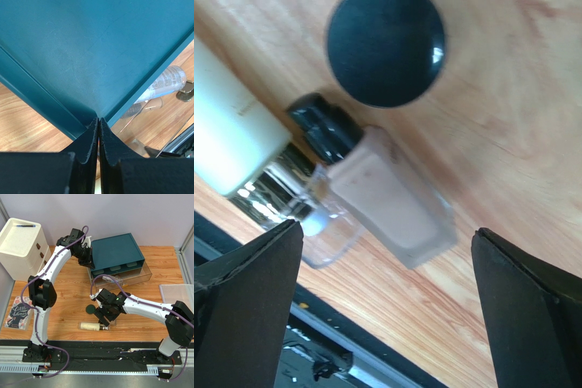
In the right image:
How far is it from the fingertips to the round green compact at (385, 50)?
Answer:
Roughly 0.073 metres.
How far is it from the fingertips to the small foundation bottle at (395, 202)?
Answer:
Roughly 0.021 metres.
